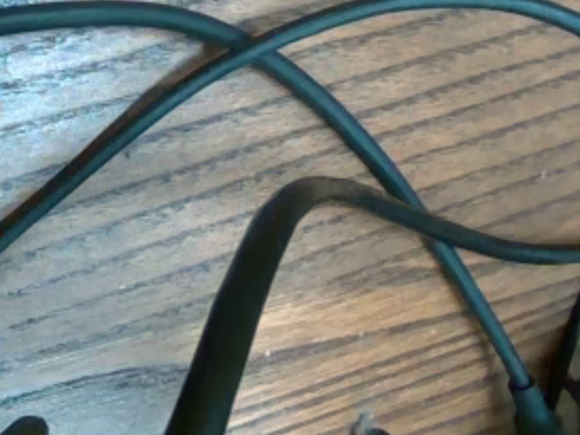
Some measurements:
Q1. What's the range from the camera to pixel (13, 221) in cm? Return JSON.
A1. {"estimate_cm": 11.0}

Q2. Pixel (364, 408) is how far from pixel (532, 162) in cm? Return JSON.
A2. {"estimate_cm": 7.2}

Q3. Depth-wise, which is further back, pixel (364, 408) or pixel (120, 255)? Return JSON.
A3. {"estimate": "pixel (364, 408)"}

